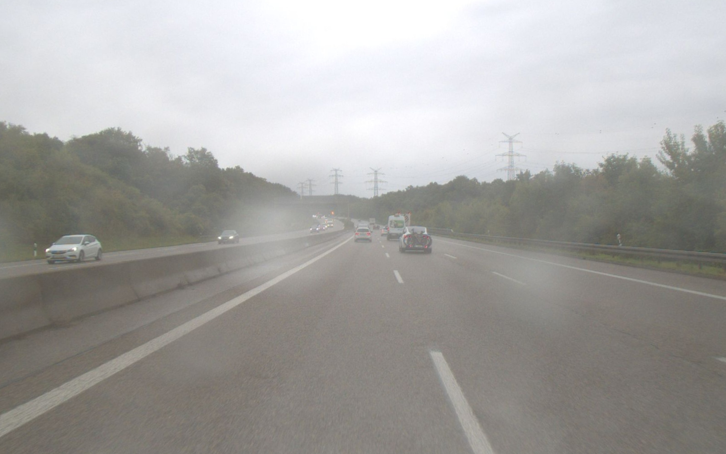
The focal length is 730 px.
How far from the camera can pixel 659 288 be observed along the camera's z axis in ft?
62.7

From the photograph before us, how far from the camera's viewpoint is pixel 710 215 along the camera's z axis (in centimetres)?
3385

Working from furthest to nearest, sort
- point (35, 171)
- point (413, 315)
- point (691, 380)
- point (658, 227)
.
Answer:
point (35, 171) > point (658, 227) > point (413, 315) > point (691, 380)

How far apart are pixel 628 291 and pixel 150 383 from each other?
14.3 m

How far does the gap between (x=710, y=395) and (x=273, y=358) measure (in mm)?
4803

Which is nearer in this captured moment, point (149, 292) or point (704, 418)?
point (704, 418)

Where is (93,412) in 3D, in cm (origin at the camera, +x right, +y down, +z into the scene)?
(-224, 147, 614)

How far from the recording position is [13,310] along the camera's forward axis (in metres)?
10.3

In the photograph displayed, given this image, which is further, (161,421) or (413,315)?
(413,315)

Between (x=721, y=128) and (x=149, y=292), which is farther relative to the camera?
(x=721, y=128)

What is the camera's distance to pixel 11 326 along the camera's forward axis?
1001cm

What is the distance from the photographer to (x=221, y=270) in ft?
76.4

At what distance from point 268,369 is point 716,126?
32.3 meters

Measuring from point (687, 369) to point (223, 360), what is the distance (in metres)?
5.33

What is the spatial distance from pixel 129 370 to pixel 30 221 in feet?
180

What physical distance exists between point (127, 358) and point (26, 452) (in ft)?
12.0

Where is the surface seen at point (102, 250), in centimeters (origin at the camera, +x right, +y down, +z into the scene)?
(-1517, 131, 4293)

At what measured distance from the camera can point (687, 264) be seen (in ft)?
101

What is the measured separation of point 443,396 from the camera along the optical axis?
22.2 ft

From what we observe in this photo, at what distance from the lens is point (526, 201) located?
243 feet

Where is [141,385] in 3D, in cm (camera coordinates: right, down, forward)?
(-216, 148, 719)

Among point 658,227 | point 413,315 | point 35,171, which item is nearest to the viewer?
point 413,315

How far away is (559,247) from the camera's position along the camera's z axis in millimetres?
48819
